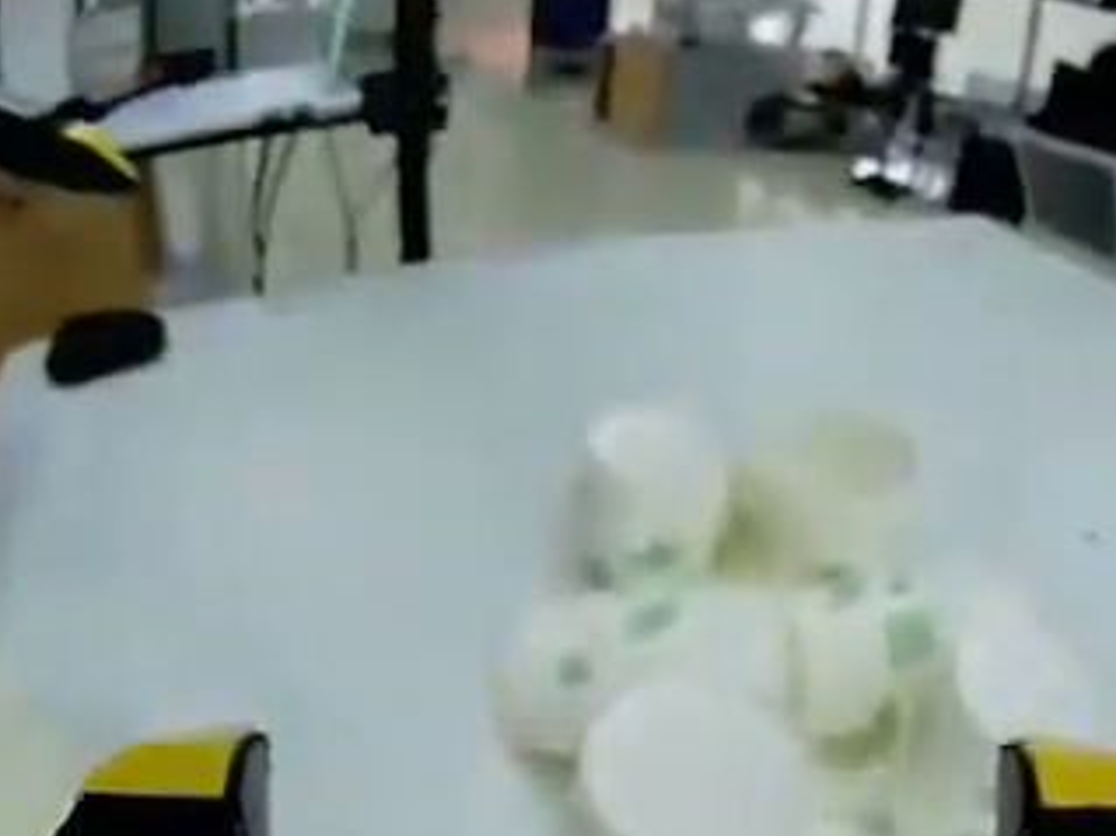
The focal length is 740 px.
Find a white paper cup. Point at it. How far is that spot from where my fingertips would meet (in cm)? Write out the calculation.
Where the fingertips would meet: pixel (687, 723), depth ~ 12.8 cm
White paper cup: pixel (652, 470), depth ~ 24.5 cm
Forward = object depth - fingertip depth = 24.5 - 12.8 = 11.7 cm
Right of the fingertips ~ -0.3 cm
Down from the fingertips ~ -3.9 cm
Straight-line distance = sqrt(forward**2 + right**2 + down**2) = sqrt(11.7**2 + (-0.3)**2 + (-3.9)**2) = 12.3 cm
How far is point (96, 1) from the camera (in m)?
4.198
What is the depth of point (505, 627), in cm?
28.3
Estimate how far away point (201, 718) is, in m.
0.223
